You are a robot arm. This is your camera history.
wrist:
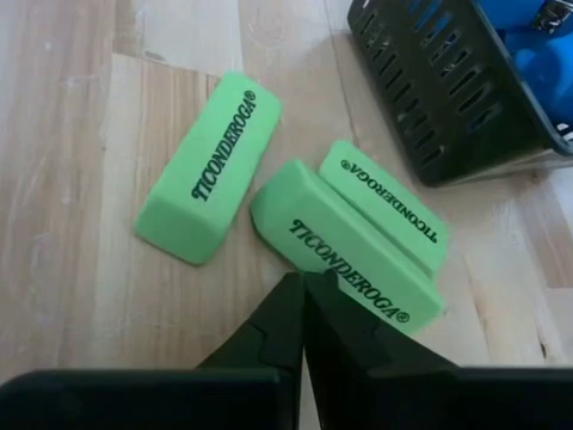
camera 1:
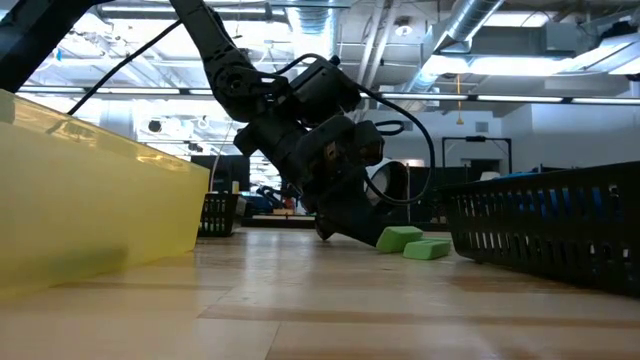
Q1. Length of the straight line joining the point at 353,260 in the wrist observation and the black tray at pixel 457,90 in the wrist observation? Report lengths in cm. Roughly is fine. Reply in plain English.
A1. Approximately 8 cm.

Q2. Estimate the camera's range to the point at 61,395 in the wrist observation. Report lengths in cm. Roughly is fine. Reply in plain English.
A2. 3 cm, roughly.

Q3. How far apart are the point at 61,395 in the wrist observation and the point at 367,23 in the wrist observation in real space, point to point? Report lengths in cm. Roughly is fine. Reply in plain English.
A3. Estimated: 19 cm.

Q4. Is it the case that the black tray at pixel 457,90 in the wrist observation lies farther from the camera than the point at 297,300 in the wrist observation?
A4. yes

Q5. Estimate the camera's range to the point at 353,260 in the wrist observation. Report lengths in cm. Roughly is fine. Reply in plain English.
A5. About 12 cm from the camera.

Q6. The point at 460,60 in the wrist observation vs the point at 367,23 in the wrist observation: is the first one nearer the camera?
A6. yes

